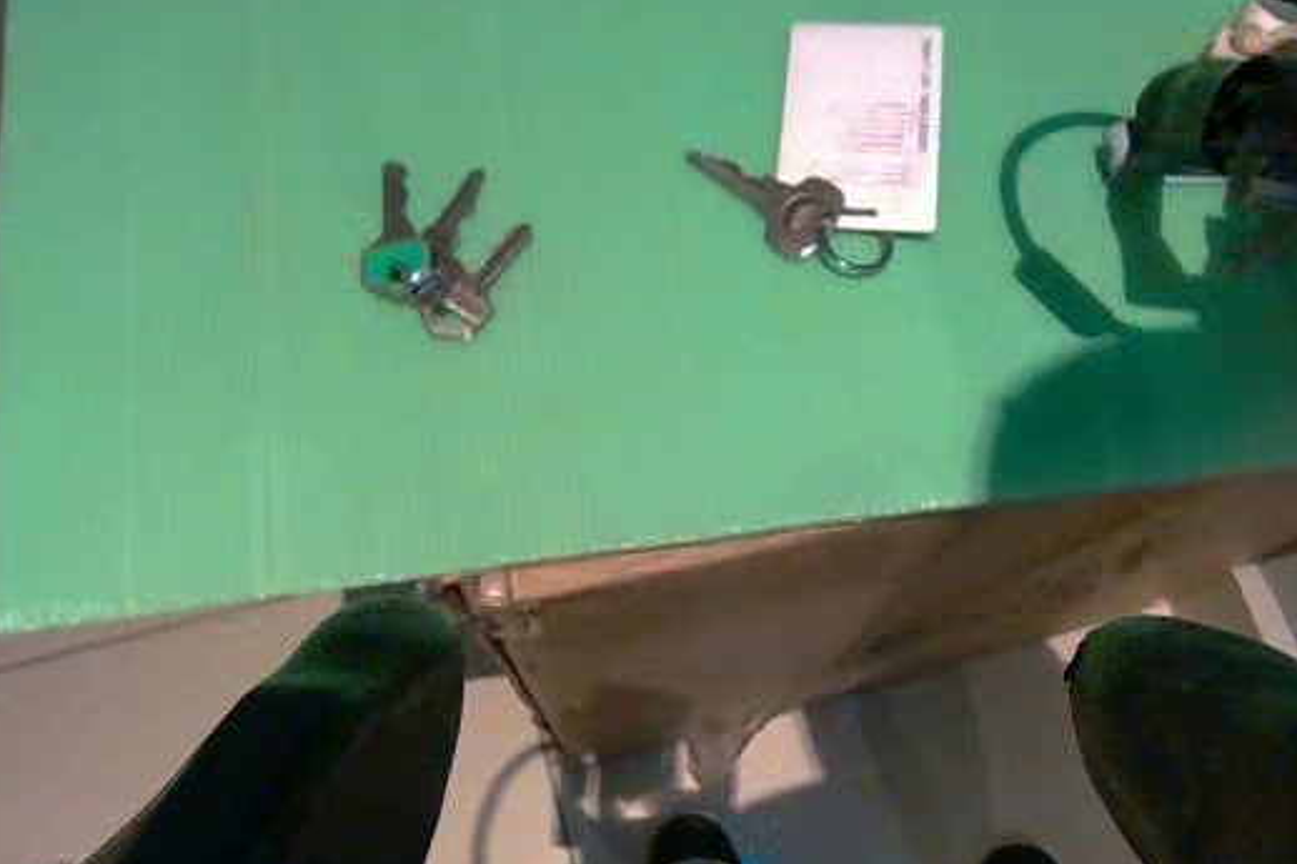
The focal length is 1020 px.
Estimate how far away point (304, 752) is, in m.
0.07
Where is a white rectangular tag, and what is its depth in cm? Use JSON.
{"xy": [860, 128], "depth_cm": 32.2}
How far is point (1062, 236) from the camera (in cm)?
31.7
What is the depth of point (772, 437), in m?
0.29
